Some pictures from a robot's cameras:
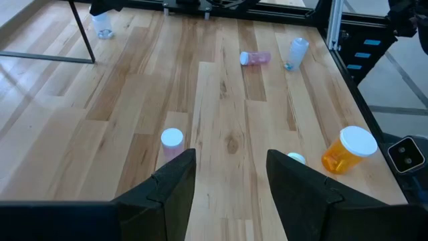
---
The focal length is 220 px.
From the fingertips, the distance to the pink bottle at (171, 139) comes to 16 cm.
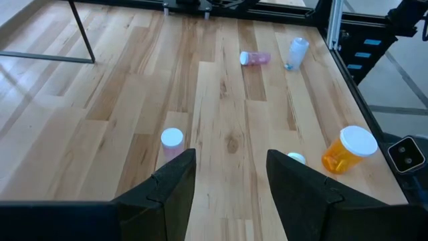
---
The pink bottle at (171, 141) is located 16 cm from the end effector's fingertips.
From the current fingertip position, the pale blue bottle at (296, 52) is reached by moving 15 cm right, 4 cm up and 36 cm forward.
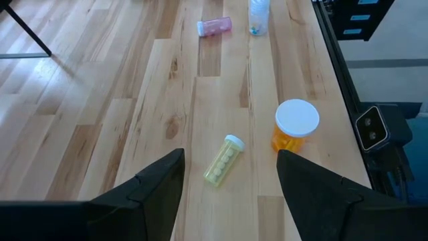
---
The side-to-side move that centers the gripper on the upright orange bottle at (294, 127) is 7 cm right.
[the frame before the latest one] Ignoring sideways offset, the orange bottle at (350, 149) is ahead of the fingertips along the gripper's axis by 15 cm.
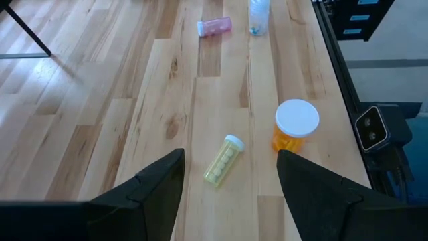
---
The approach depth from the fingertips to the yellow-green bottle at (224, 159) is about 15 cm.
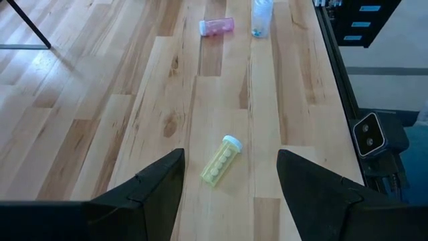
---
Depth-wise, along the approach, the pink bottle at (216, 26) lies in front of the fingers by 34 cm.
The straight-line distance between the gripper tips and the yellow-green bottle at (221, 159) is 18 cm.
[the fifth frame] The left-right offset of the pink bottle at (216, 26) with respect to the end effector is 1 cm left.
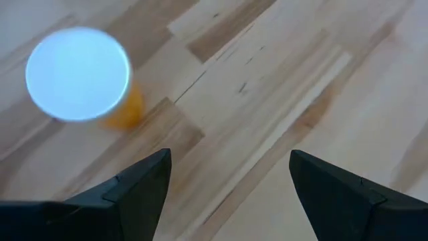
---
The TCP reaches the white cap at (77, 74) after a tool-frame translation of 8 cm left, 4 cm up and 1 cm forward.
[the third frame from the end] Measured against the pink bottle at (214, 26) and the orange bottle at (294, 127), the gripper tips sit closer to the orange bottle.
